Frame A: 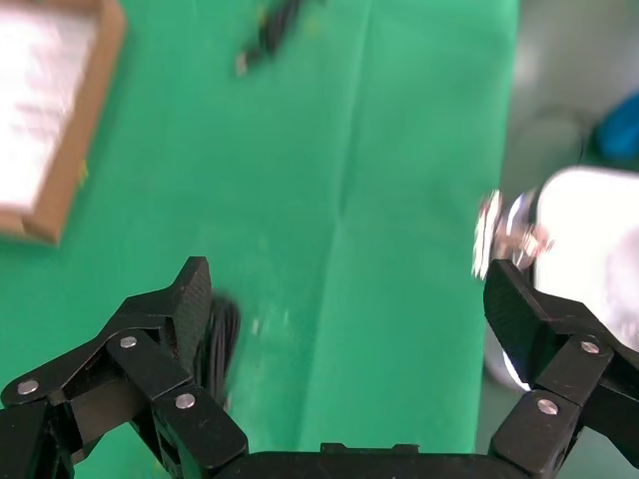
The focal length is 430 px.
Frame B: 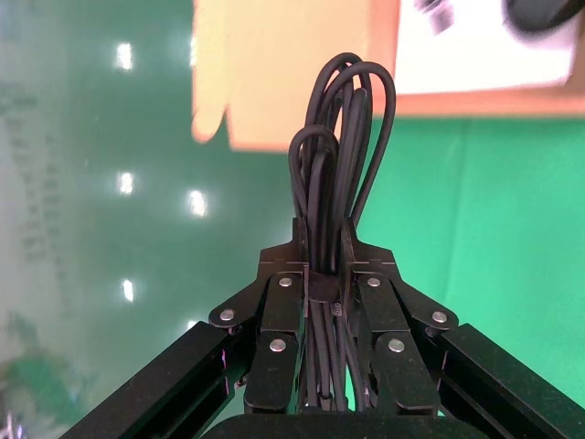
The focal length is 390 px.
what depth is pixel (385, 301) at 11.1 centimeters
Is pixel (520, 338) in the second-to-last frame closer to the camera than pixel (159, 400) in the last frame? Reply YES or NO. NO
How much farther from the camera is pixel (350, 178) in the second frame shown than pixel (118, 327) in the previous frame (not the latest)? 4.0 centimeters
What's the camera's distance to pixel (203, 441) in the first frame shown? 7.6 centimeters
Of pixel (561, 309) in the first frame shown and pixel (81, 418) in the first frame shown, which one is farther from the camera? Pixel (561, 309) in the first frame shown
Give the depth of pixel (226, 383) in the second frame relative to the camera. 10.1 centimeters
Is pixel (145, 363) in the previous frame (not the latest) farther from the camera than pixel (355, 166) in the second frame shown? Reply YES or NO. NO
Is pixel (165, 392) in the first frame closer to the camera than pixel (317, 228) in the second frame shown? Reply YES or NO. YES
